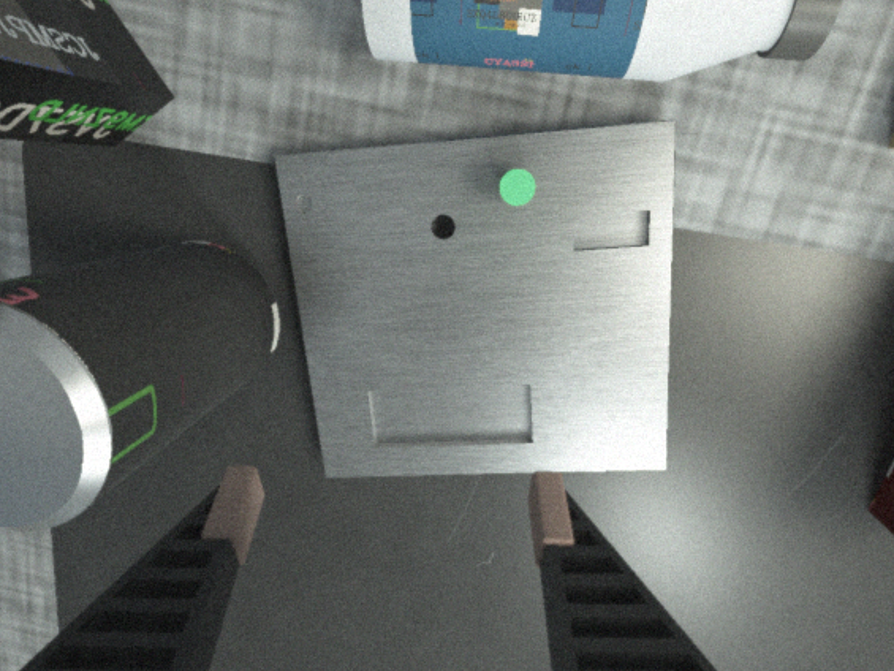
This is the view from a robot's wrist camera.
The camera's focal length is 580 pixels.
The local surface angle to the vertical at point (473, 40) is 37 deg.
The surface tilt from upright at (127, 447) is 0 deg.
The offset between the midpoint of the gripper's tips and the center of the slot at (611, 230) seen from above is 3 in.
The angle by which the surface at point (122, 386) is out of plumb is 0 deg.
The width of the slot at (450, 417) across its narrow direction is 1 in.
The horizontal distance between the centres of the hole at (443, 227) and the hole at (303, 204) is 2 in.
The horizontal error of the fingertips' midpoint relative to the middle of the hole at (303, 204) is 3 in.
